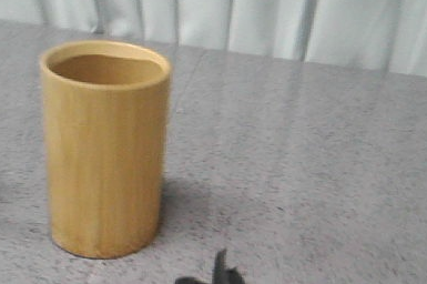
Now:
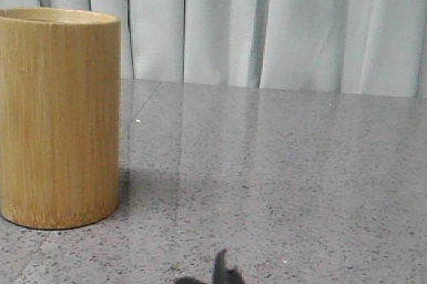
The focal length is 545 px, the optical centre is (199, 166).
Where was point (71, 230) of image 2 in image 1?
[115, 259]
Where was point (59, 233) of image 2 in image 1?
[103, 263]
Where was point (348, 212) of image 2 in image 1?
[379, 248]
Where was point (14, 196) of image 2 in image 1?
[64, 227]
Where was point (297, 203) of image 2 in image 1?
[330, 233]
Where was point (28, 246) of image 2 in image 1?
[76, 279]
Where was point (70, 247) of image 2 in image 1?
[113, 282]
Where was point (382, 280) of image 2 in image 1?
out of view
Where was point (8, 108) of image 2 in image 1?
[59, 154]
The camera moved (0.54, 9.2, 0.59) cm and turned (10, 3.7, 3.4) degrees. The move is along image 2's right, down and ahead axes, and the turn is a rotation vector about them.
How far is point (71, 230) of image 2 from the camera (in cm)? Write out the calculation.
Match in image 1: (115, 259)
Lens distortion: small
Corrected for the turn = (115, 259) rotated by (-10, -3.7, -3.4) degrees = (83, 369)
Parallax in y = 369 - 230 = 139 px
Pixels from centre = 369 - 166 = 203 px
Depth = (focal length * move down - pixels from centre * move ahead) / parallax = (545 * 9.2 - 203 * 0.59) / 139 = (5014 - 119.77) / 139 = 4894.23 / 139 = 35.2 cm
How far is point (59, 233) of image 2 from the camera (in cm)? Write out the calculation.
Match in image 1: (103, 263)
Lens distortion: small
Corrected for the turn = (103, 263) rotated by (-10, -3.7, -3.4) degrees = (70, 375)
Parallax in y = 375 - 233 = 142 px
Pixels from centre = 375 - 166 = 209 px
Depth = (focal length * move down - pixels from centre * move ahead) / parallax = (545 * 9.2 - 209 * 0.59) / 142 = (5014 - 123.31) / 142 = 4890.69 / 142 = 34.4 cm
